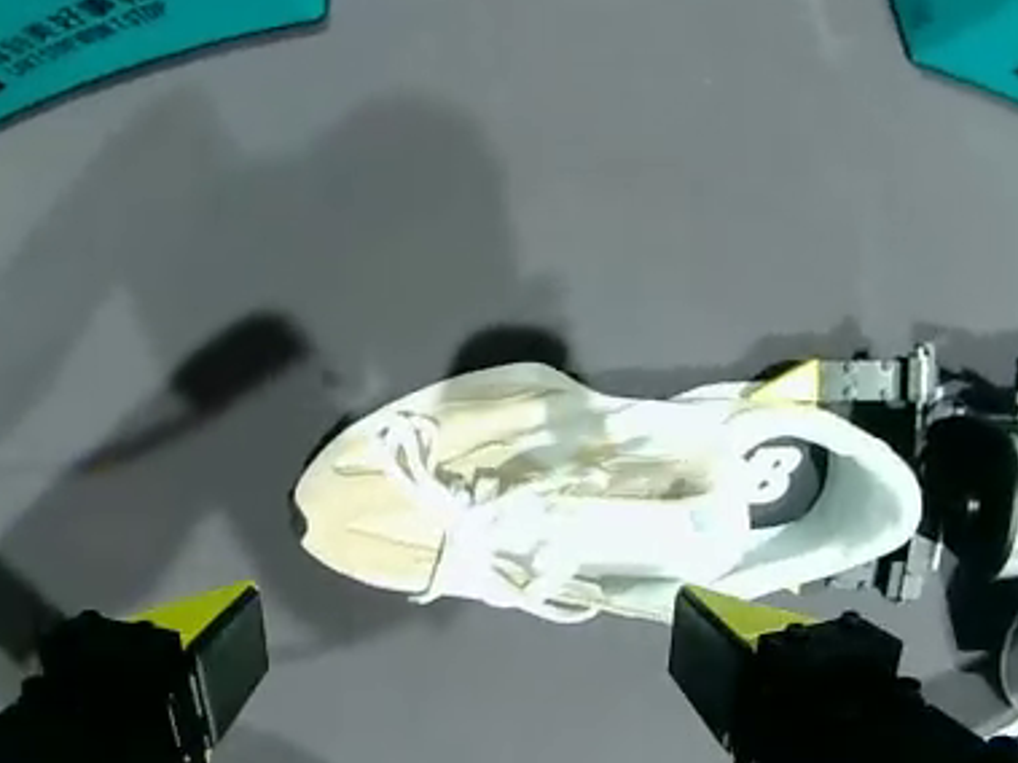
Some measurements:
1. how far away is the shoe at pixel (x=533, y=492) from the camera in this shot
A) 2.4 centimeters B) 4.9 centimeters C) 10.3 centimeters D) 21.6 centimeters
D
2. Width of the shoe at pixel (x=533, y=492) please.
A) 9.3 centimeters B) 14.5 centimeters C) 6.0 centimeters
A
